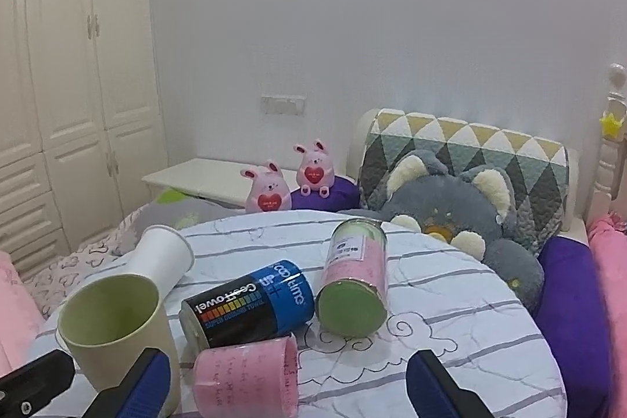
**To carry something from the pink-green can located at (351,296) over to the pale green cup located at (116,317), which direction in the camera image does the arm travel, left or right?**
Left

**If the blue-black CoolTowel can located at (264,304) were pulled directly toward the pale green cup located at (116,317), would it move to the right or left in the image?**
Left

**If the image were wrongly displayed as its mirror image, which way would one look from the pink-green can located at (351,296) to find the pink cup located at (242,383), right or left?**
Right

